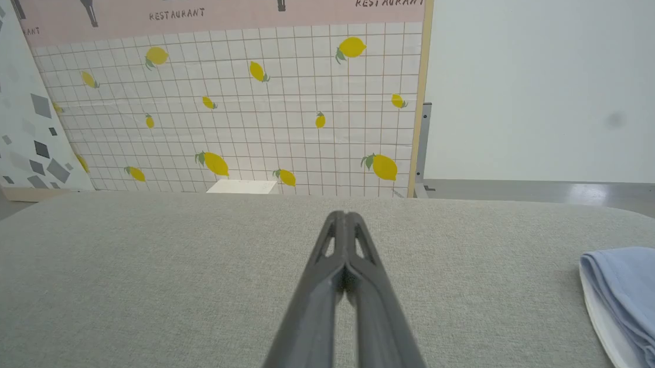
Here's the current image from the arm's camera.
From the lens, the garment near 651,310 is about 8 inches away.
From the viewpoint of this photo, the point at 589,83 is 34 inches away.
Between the point at 569,51 and the point at 14,230, the lens is nearest to the point at 14,230.
In camera coordinates, the point at 381,145 has a depth of 36 inches.
Checking the point at 612,182 against the point at 231,201, the farther from the camera turns out to be the point at 612,182.
Relative to the camera, the point at 167,186 sits at a depth of 43 inches.
The distance separating the point at 569,51 and the garment near 651,310 is roughly 37 inches.
